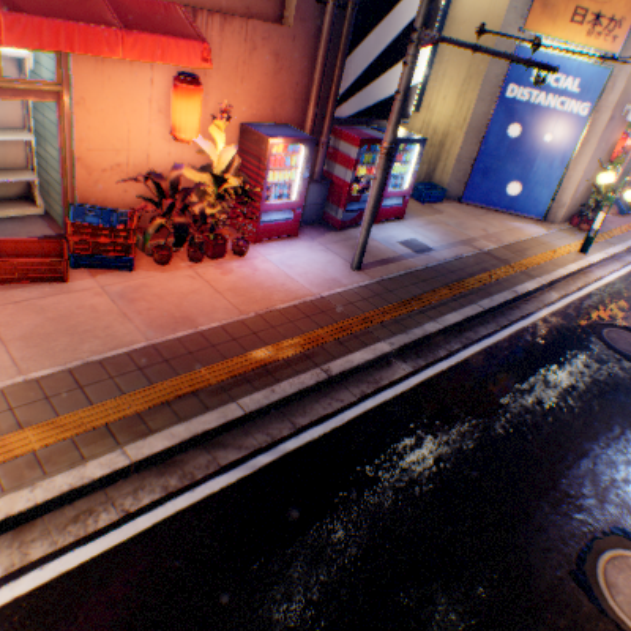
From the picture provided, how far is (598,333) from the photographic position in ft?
33.2

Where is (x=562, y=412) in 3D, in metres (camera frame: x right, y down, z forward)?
(3.80, 1.48, 7.60)

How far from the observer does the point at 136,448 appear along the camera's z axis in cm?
530

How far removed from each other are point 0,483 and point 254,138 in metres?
6.64

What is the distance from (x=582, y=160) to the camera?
14.3 metres

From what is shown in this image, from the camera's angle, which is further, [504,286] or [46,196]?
[504,286]

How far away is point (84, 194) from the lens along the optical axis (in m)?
8.11

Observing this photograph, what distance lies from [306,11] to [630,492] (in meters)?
9.17

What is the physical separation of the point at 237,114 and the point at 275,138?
917 millimetres

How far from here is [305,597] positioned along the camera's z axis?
4.56 metres

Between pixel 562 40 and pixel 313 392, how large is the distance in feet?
38.9

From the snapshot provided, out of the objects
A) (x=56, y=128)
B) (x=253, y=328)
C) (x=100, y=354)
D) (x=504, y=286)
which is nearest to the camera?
(x=100, y=354)

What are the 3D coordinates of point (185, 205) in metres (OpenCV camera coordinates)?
(-1.97, -1.69, 7.79)

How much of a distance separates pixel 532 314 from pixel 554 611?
21.2ft

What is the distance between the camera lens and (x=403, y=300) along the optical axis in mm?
9161

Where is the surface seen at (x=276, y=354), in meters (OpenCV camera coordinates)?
(-0.52, 0.53, 7.07)

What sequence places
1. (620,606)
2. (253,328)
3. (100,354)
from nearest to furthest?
(620,606)
(100,354)
(253,328)

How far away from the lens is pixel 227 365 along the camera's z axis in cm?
668

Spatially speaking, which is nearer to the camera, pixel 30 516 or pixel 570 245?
pixel 30 516

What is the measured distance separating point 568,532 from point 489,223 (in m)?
10.1

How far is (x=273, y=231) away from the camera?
9985mm

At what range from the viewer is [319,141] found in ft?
34.2

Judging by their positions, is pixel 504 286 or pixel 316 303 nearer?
pixel 316 303
